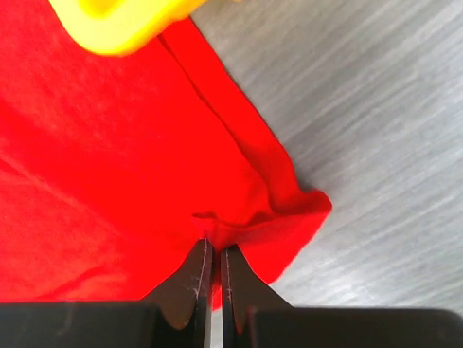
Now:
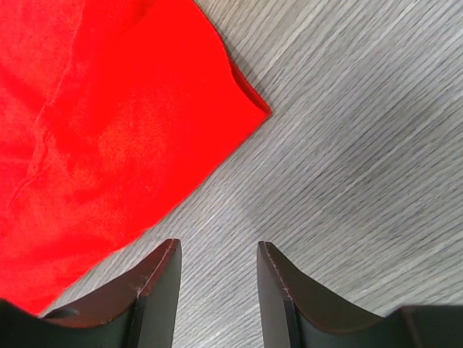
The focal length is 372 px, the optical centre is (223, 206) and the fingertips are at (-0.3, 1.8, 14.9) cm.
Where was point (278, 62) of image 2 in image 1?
[310, 127]
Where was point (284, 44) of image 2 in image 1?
[319, 111]
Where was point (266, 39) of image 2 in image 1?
[298, 102]
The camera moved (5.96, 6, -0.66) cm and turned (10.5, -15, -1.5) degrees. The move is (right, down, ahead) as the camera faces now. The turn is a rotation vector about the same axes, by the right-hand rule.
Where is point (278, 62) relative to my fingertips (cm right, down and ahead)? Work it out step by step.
Same point in image 1: (310, 127)
Lens distortion: small
Corrected for the turn = (310, 127) rotated by (-10.5, 15, 1.5) degrees = (420, 196)
Disparity in x = 420 - 278 = 142 px
Pixels from centre = 420 - 223 = 197 px
Depth = (focal length * move right - pixels from centre * move ahead) / disparity = (372 * 5.96 - 197 * (-0.66)) / 142 = (2217.12 - (-130.02)) / 142 = 2347.14 / 142 = 16.5 cm
Right of the camera = (x - centre x) * depth / focal length = (278 - 223) * 16.5 / 372 = 2.4 cm
Down from the camera = (y - centre y) * depth / focal length = (62 - 206) * 16.5 / 372 = -6.4 cm
Offset = (right, down, depth) - fingertips = (2.4, -6.4, 16.5) - (-0.3, 1.8, 14.9) = (2.7, -8.2, 1.6) cm
Between the fingers? no
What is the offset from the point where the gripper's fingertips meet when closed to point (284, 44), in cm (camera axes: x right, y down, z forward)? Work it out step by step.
Same point in image 1: (319, 111)
Lens distortion: small
Corrected for the turn = (319, 111) rotated by (-10.5, 15, 1.5) degrees = (430, 179)
Disparity in x = 430 - 284 = 146 px
Pixels from centre = 430 - 223 = 207 px
Depth = (focal length * move right - pixels from centre * move ahead) / disparity = (372 * 5.96 - 207 * (-0.66)) / 146 = (2217.12 - (-136.62)) / 146 = 2353.74 / 146 = 16.1 cm
Right of the camera = (x - centre x) * depth / focal length = (284 - 223) * 16.1 / 372 = 2.6 cm
Down from the camera = (y - centre y) * depth / focal length = (44 - 206) * 16.1 / 372 = -7.0 cm
Offset = (right, down, depth) - fingertips = (2.6, -7.0, 16.1) - (-0.3, 1.8, 14.9) = (2.9, -8.8, 1.2) cm
Between the fingers? no
